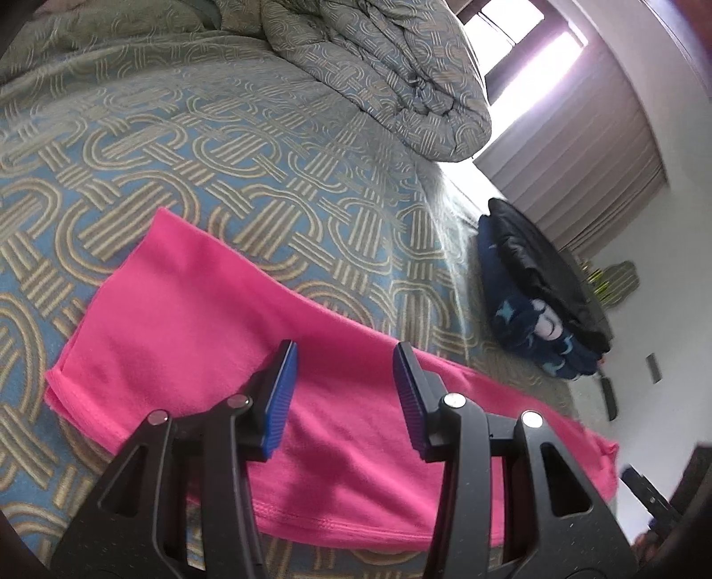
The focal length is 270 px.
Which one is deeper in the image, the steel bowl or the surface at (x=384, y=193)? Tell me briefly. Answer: I don't see a steel bowl.
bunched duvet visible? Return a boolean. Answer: true
